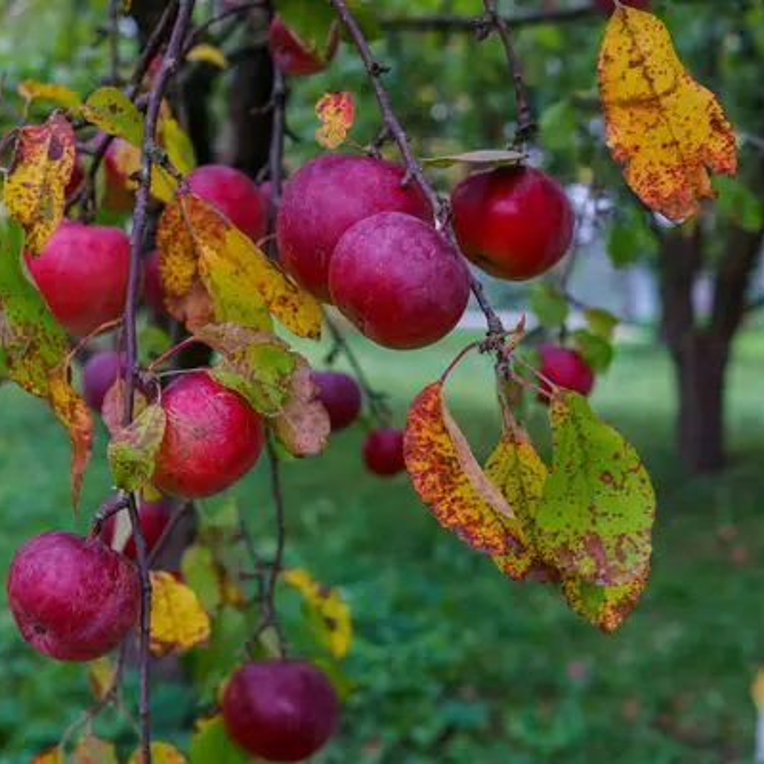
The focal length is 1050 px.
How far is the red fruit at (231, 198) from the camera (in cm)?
82.6
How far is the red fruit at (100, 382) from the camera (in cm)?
114.0
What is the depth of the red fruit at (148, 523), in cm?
114.9
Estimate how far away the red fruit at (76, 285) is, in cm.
77.1
